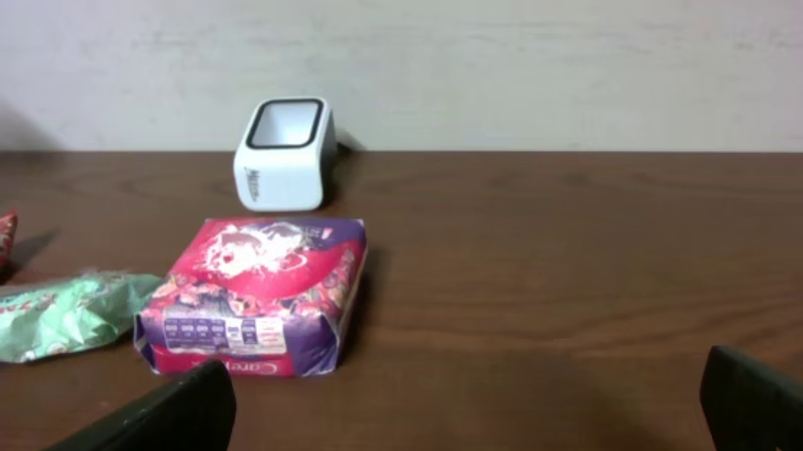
**If the white scanner were turned to face away from the green packet at (65, 316), which way would it face in the image, right or left?
a. right
b. left**
a

**From the camera's view, the green packet at (65, 316) is not on which side of the white scanner: right or left?
a. left
b. right**
b

**Would a gripper starting at the right edge of the image have more or less risk of hitting the purple-and-red box at (257, 298) than one at the left edge?
a. more
b. less**
b

**Would the lens need a longer focus distance for the green packet at (65, 316) than for the white scanner?
a. no
b. yes**
a

**Compared with the right side of the image, does the left side show more or less of the purple-and-red box at (257, 298)?
a. more
b. less**
a

**Towing the green packet at (65, 316) and the white scanner away from the lens together, is the green packet at (65, 316) the trailing one?
a. yes
b. no**
a

